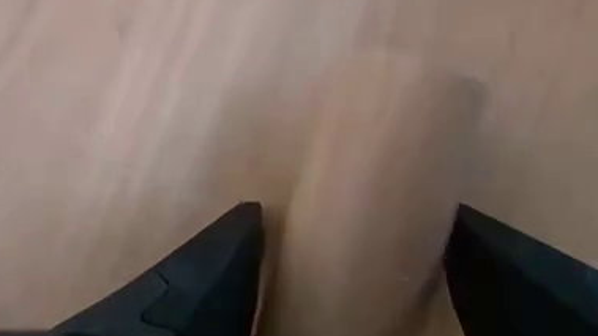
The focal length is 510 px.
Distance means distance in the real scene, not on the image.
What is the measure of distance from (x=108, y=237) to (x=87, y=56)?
0.038 metres

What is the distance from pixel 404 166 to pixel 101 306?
0.053m

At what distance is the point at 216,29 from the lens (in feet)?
0.354

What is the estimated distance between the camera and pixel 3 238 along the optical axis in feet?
0.343

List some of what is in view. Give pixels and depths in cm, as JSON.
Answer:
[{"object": "tan cylinder", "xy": [374, 139], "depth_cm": 9.0}]

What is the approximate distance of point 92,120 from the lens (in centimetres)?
10.6

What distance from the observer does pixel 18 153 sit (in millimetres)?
104

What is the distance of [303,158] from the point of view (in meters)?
0.111

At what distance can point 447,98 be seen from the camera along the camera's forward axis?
91 mm

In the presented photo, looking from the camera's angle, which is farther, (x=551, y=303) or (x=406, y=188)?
(x=406, y=188)

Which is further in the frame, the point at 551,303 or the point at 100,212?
the point at 100,212

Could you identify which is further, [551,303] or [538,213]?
[538,213]

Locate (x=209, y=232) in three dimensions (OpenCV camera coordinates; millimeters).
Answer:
(-16, 11, 89)

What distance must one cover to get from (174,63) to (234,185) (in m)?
0.029

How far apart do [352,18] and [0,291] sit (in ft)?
0.306

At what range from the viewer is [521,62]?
4.54 inches

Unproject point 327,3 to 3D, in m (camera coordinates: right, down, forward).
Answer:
(0.006, -0.036, 0.110)

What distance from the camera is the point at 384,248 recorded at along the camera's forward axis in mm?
91
